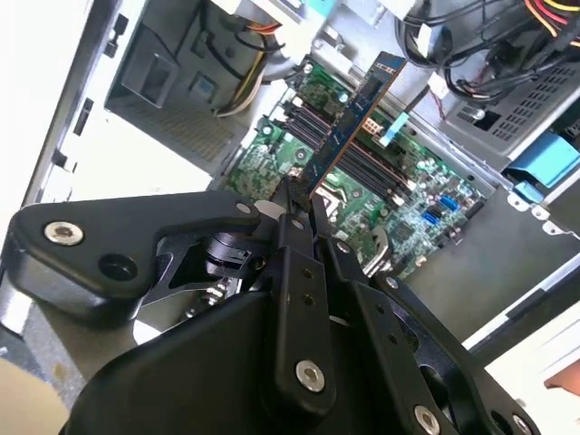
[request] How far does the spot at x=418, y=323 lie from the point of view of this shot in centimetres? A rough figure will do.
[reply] 10 centimetres.
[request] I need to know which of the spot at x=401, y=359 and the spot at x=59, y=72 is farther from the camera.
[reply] The spot at x=59, y=72.
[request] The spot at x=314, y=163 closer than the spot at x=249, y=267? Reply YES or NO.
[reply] NO.
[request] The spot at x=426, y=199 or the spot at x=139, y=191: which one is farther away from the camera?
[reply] The spot at x=426, y=199.
